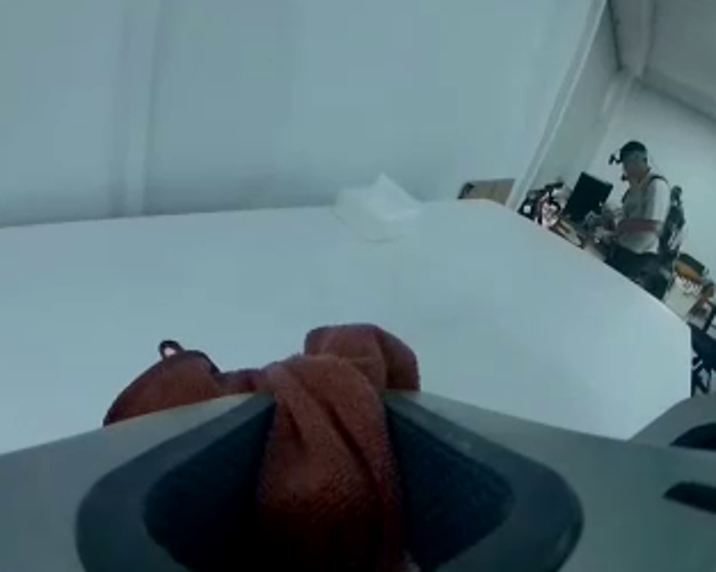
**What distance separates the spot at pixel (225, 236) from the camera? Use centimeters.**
40.8 cm

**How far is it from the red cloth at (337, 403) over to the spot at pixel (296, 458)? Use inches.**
0.7 in

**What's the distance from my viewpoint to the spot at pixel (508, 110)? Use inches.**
44.8 in

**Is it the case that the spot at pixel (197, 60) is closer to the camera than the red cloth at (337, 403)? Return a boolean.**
False

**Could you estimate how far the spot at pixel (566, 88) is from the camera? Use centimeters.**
152.0 cm

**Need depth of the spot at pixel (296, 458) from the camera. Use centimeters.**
8.4 cm

